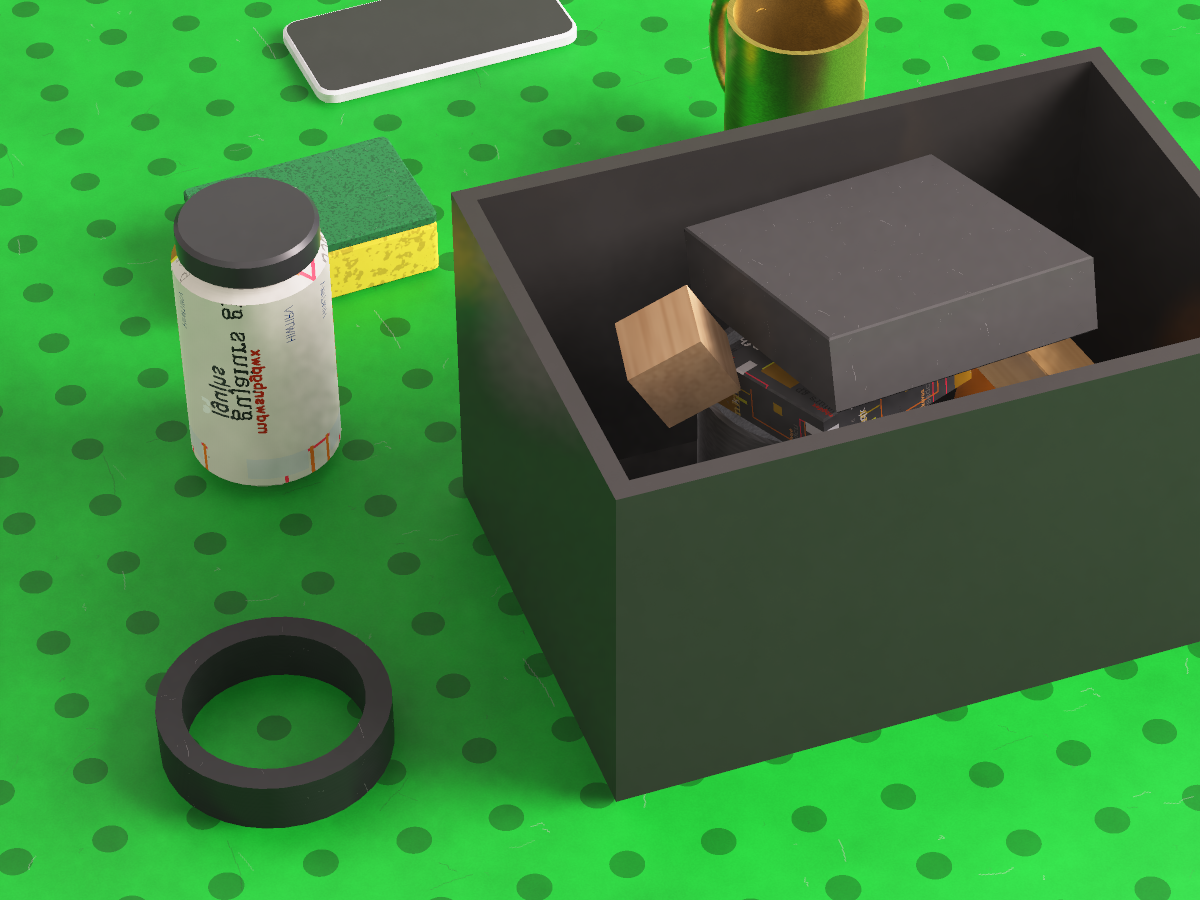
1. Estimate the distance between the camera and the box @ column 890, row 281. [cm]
138
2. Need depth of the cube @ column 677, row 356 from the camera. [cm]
139
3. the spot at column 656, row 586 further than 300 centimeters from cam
no
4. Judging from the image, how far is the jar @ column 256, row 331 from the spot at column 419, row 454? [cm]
12
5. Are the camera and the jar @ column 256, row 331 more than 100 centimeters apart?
yes
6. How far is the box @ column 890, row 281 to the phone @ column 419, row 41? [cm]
49
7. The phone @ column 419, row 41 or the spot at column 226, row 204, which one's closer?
spot at column 226, row 204
